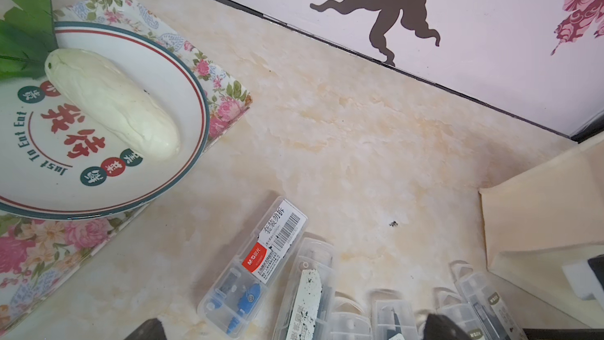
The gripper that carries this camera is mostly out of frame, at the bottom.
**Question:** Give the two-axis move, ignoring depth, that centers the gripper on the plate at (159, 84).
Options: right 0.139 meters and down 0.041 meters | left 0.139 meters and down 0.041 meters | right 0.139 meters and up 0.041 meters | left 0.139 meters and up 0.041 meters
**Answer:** left 0.139 meters and up 0.041 meters

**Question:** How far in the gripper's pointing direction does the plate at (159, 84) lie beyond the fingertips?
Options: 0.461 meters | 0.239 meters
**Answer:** 0.239 meters

